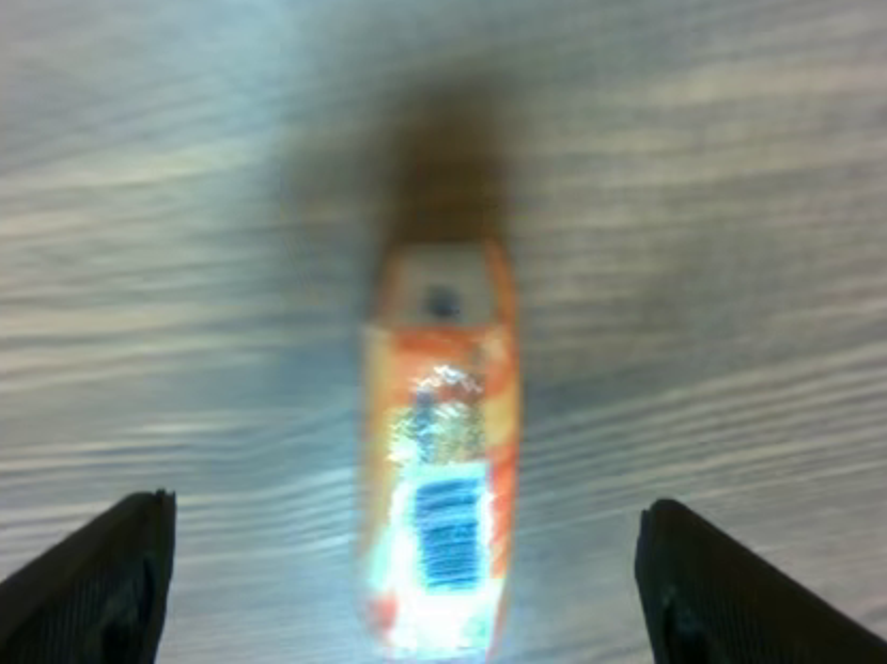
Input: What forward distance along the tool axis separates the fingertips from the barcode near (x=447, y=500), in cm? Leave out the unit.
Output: 2.4
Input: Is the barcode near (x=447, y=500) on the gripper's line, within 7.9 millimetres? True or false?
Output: false
